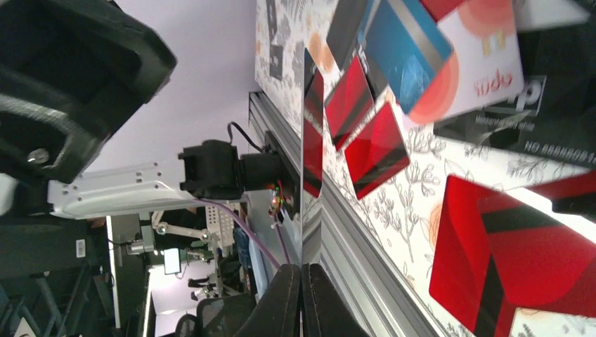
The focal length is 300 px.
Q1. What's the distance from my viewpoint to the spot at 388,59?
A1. 22.0 cm

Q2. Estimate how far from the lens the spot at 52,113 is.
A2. 9.5 cm

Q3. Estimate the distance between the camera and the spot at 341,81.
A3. 29.5 cm

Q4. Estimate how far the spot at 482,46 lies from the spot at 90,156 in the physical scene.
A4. 18.5 cm

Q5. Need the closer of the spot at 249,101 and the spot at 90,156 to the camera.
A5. the spot at 90,156

